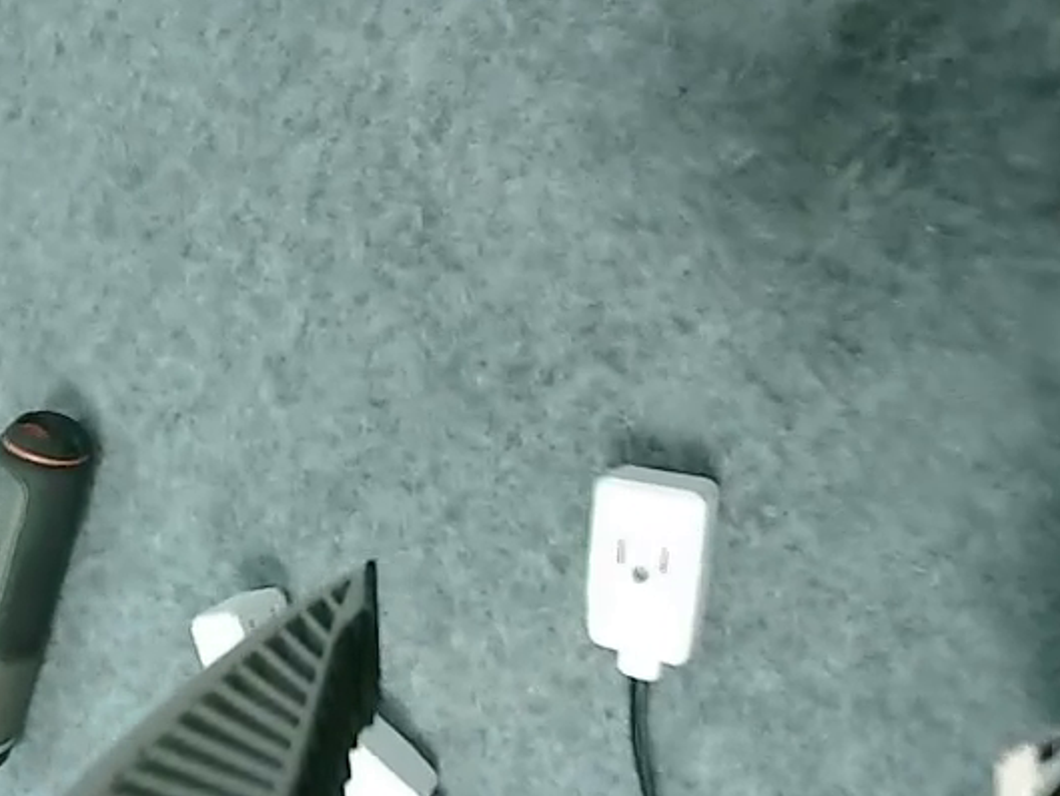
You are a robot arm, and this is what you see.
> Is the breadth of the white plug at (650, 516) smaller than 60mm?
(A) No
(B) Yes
(B) Yes
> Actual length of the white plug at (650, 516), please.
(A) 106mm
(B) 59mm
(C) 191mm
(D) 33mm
(B) 59mm
